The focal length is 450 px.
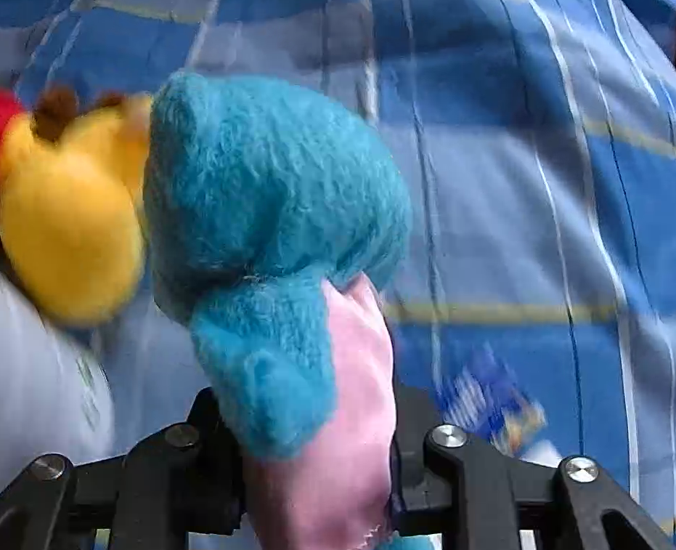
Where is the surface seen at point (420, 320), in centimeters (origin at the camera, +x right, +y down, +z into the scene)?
(5.0, 2.8, 26.8)

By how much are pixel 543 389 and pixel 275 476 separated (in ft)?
0.75

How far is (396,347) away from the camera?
26.0 centimetres

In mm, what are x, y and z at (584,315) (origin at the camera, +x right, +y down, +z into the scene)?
(166, 31, 268)

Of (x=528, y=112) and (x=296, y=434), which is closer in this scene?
(x=296, y=434)

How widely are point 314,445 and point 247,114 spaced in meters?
0.06

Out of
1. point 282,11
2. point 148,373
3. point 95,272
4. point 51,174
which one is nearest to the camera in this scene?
point 51,174

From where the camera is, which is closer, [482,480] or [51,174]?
[482,480]

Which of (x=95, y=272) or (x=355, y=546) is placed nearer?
(x=355, y=546)

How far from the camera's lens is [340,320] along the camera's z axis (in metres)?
0.08

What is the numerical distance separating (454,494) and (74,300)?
0.700 ft

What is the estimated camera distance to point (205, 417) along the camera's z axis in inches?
3.34

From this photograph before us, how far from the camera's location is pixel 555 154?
1.033 ft

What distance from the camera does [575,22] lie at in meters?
0.35

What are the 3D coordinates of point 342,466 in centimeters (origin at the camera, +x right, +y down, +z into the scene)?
(0.1, 3.3, 7.3)

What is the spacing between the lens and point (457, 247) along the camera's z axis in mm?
289

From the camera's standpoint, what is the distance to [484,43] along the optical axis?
338 millimetres

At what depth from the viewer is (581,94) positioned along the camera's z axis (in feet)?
1.05

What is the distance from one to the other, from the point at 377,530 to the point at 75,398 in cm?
18.6

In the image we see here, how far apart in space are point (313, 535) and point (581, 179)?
0.33 meters

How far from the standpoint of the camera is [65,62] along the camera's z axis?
34.6 centimetres

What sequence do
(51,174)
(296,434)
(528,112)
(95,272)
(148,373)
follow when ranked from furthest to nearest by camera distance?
(528,112) > (148,373) > (95,272) > (51,174) > (296,434)

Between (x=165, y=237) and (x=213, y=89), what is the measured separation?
1.15 inches
